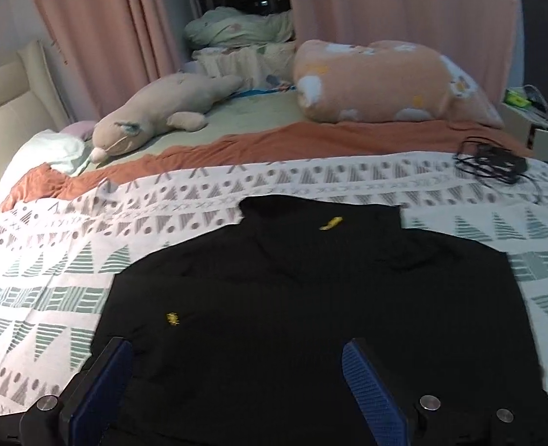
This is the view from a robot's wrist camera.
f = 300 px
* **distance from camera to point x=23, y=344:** 27.8 centimeters
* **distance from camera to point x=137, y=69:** 108.8 centimeters
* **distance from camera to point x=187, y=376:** 23.4 centimeters
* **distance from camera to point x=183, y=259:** 36.3 centimeters
